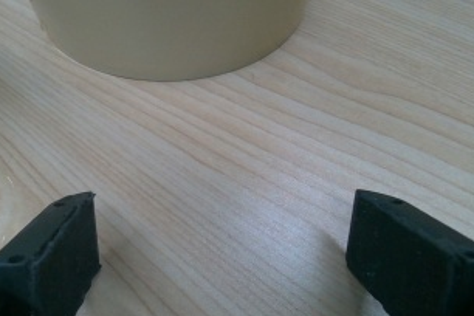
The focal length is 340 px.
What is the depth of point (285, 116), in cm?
13.1
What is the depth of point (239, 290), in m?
0.099
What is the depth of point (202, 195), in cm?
11.4
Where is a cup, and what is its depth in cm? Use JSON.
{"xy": [164, 41], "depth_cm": 12.2}
